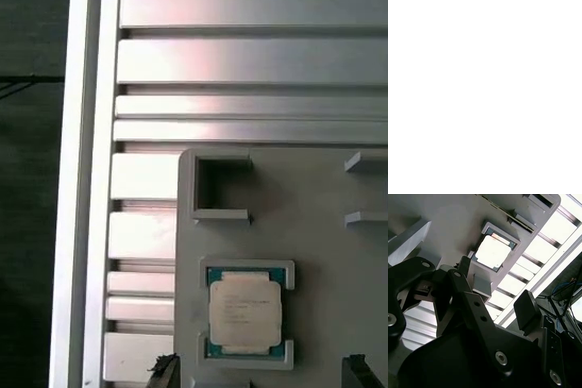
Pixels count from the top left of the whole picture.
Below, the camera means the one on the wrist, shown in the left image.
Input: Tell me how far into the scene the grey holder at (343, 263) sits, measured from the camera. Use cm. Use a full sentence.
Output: The distance from the camera to the grey holder at (343, 263) is 25.6 centimeters.
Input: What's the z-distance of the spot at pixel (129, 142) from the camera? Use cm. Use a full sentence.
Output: The spot at pixel (129, 142) is at a depth of 29.6 centimeters.
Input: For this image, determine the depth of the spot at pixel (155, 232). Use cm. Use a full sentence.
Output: In camera coordinates, the spot at pixel (155, 232) has a depth of 28.4 centimeters.
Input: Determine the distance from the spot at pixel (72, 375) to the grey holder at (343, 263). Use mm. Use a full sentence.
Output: From the spot at pixel (72, 375) to the grey holder at (343, 263) it is 192 millimeters.
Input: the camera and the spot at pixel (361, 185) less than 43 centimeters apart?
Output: Yes
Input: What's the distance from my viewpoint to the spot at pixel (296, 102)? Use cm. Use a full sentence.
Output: Seen from the camera, the spot at pixel (296, 102) lies at a depth of 27.8 centimeters.
